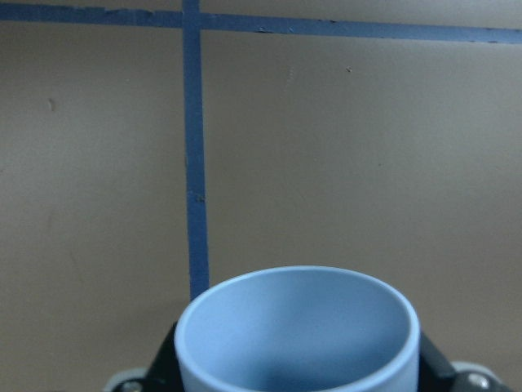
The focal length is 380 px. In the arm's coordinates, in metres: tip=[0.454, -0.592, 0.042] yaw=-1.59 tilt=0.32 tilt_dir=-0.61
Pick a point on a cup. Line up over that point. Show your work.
Cup: at (302, 328)
Where the gripper would land: (290, 333)
Offset right in the image: about 0.005 m
Offset up in the image: about 0.002 m
Image right, in the arm's axes = (cos(yaw), sin(yaw)) = (cos(-1.59), sin(-1.59)) = (-0.019, -1.000)
Image up, in the arm's axes = (-sin(yaw), cos(yaw)) = (1.000, -0.019)
Move = offset right * image right + offset up * image up = 0.005 * (-0.019, -1.000) + 0.002 * (1.000, -0.019) = (0.002, -0.005) m
New position = tip + move = (0.454, -0.592) + (0.002, -0.005) = (0.456, -0.597) m
Distance to move = sqrt(0.002^2 + (-0.005)^2) = 0.005 m
Lined up already (within 0.02 m)? 0.005 < 0.02, so yes
